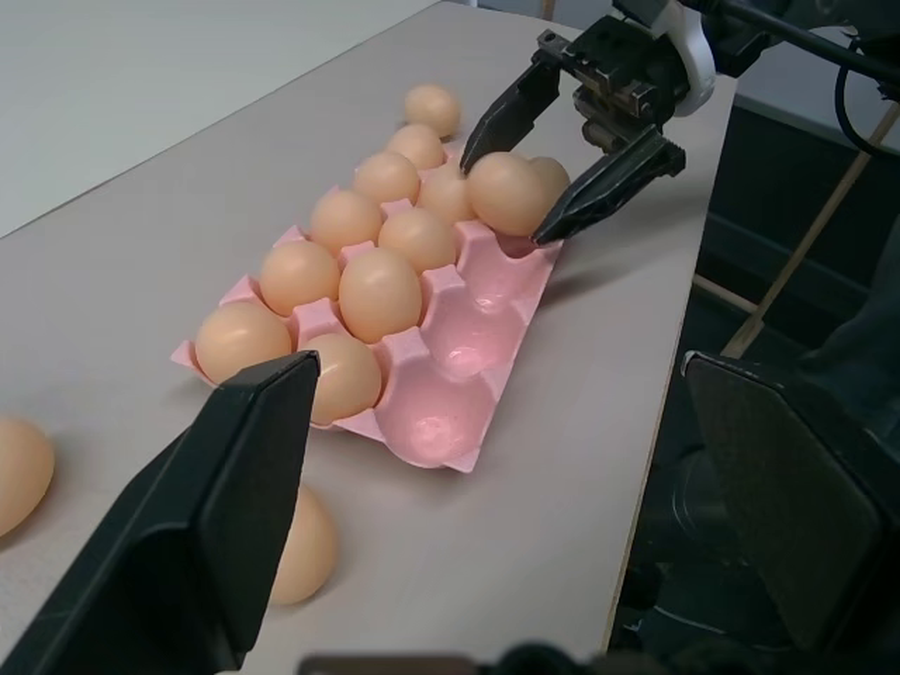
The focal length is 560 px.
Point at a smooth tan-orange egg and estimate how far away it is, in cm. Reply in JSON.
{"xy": [26, 450], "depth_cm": 19.7}
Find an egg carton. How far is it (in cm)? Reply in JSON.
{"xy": [445, 366], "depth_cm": 26.4}
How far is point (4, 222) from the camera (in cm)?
31.8
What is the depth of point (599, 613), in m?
0.200
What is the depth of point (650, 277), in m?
0.337
